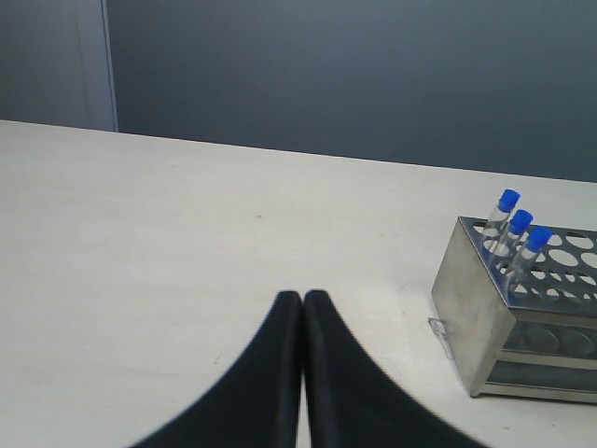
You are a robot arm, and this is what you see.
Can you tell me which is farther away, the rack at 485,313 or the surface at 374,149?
surface at 374,149
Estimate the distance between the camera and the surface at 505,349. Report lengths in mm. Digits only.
329
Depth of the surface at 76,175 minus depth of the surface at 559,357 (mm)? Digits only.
247
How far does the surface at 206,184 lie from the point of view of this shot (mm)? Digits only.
600
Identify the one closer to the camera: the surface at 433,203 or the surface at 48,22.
surface at 433,203
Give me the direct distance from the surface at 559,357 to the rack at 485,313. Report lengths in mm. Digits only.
59
